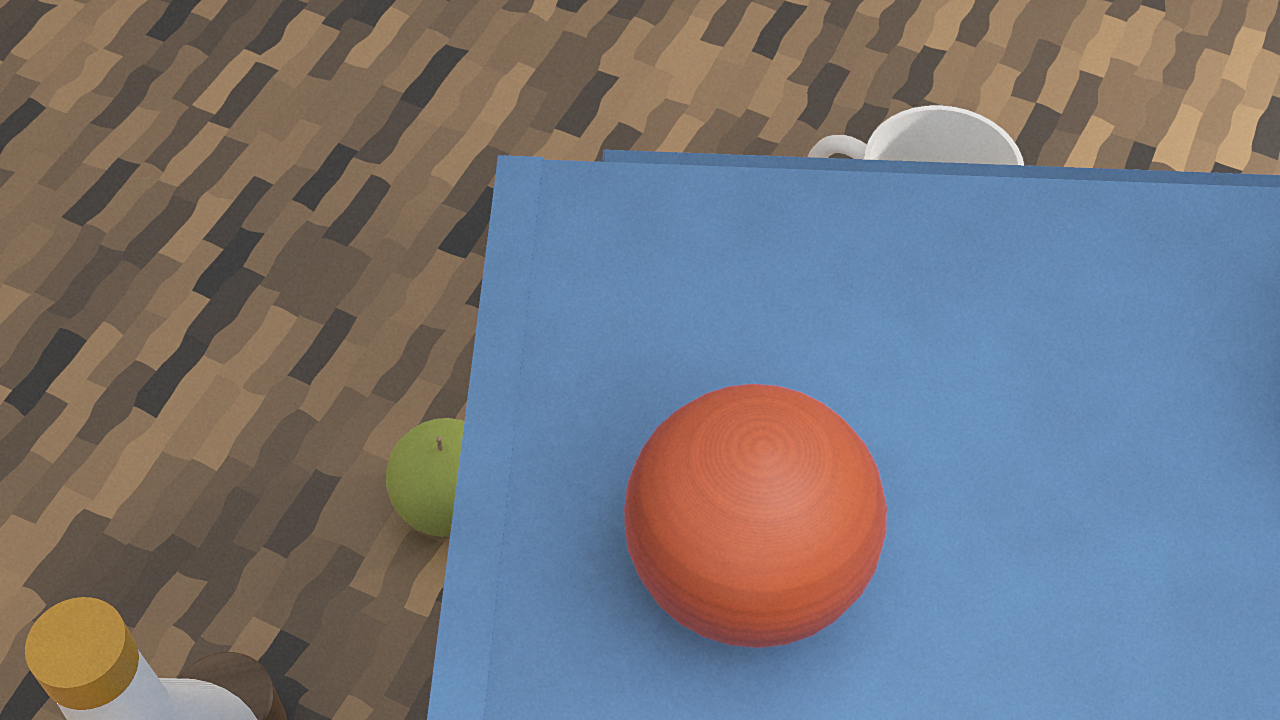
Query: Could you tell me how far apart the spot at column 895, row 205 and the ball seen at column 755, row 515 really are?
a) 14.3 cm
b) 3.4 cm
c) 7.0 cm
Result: a) 14.3 cm
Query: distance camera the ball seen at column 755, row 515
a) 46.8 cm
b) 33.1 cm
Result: b) 33.1 cm
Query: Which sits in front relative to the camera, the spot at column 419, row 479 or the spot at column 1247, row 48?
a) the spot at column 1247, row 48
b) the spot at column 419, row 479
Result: b) the spot at column 419, row 479
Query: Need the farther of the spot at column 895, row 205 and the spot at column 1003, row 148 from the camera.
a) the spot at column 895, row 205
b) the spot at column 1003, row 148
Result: b) the spot at column 1003, row 148
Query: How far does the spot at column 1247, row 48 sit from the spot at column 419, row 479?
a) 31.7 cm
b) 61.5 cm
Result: b) 61.5 cm
